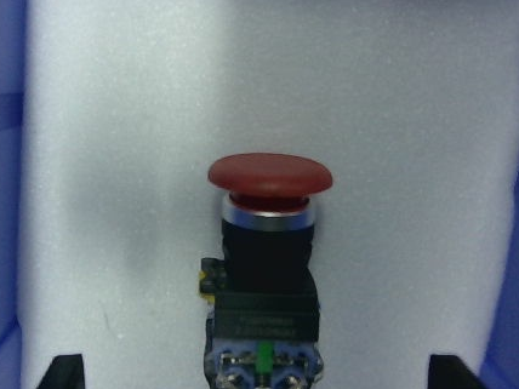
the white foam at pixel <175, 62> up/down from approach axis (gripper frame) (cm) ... 8.8 up
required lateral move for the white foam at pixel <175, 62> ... left
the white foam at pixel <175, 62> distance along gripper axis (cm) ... 4.1
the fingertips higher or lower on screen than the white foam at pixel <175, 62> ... lower
